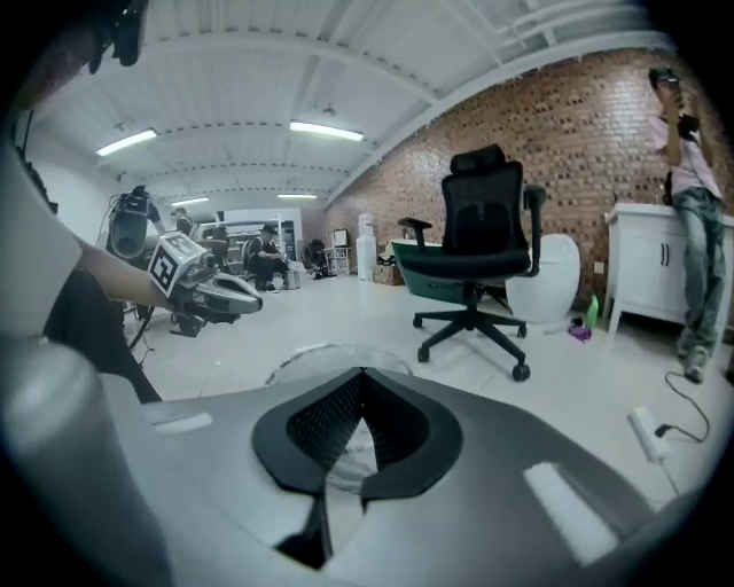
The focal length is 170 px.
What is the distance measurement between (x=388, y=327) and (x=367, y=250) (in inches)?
95.31

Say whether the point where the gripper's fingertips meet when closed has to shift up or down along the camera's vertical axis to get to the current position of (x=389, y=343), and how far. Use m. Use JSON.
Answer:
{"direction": "down", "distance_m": 0.242}

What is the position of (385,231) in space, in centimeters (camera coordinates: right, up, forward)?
(39.5, 110.3, 324.7)

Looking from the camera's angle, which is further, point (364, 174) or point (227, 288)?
point (364, 174)

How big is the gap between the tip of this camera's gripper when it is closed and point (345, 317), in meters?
1.25

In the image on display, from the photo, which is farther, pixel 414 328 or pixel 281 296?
pixel 281 296

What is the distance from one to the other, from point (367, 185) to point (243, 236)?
4033 millimetres

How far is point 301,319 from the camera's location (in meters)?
1.32

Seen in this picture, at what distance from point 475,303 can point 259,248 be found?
3009 mm

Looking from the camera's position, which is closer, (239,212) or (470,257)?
(470,257)

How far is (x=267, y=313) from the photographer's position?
148.0cm

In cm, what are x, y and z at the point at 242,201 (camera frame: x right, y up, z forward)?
(-411.7, 290.6, 472.6)

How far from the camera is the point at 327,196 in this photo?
19.127 ft

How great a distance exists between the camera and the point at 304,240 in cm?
589.5

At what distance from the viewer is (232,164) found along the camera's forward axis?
2987mm

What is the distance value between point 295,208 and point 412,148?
4694 mm

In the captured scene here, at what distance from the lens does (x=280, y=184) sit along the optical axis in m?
4.56

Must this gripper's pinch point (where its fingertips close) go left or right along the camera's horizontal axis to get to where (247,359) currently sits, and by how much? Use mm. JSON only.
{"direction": "left", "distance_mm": 582}

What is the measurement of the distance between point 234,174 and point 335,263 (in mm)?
3752

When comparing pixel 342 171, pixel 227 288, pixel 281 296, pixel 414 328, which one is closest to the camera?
pixel 227 288

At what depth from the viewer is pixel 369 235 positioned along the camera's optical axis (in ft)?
10.88

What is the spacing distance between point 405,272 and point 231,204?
620.7cm

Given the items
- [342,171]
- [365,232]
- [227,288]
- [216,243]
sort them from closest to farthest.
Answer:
[227,288]
[216,243]
[365,232]
[342,171]

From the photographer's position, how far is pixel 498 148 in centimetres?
68.8

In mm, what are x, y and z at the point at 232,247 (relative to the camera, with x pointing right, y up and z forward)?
(-4105, 1257, 4493)

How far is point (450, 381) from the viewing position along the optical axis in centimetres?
55.9

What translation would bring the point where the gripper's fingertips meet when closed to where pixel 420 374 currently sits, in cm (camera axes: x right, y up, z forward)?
(22.2, -28.7, 51.5)
